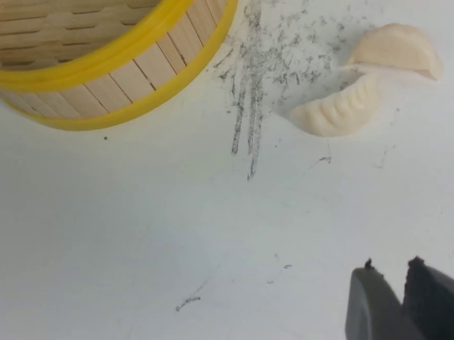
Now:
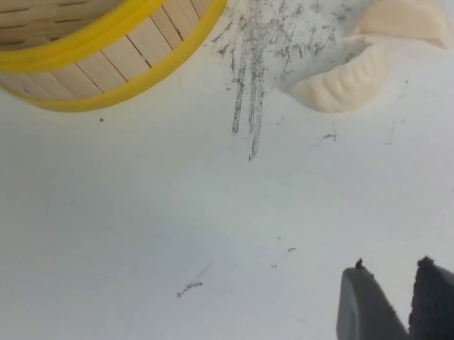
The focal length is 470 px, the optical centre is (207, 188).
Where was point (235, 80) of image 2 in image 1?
[235, 104]
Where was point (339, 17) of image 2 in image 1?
[334, 47]
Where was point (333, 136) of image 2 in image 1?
[328, 159]
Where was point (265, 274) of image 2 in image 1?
[262, 290]
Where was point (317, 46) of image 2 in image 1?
[313, 74]
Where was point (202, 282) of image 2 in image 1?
[200, 297]
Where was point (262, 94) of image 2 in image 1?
[261, 117]
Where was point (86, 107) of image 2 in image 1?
[91, 125]
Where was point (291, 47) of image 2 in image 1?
[288, 74]
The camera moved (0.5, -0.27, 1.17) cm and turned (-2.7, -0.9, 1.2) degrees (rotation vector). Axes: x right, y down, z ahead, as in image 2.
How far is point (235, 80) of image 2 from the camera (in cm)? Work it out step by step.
Match in image 1: (235, 104)
Lens distortion: small
Corrected for the turn = (235, 104) rotated by (2.7, 0.9, -1.2) degrees = (241, 80)
Parallax in x = 241 - 235 = 6 px, too small to triangulate
Depth by eye ≈ 31.5 cm
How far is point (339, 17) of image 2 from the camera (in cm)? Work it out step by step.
Match in image 1: (334, 47)
Lens distortion: small
Corrected for the turn = (334, 47) rotated by (2.7, 0.9, -1.2) degrees = (341, 19)
Parallax in x = 341 - 339 = 2 px, too small to triangulate
Depth by eye ≈ 30.4 cm
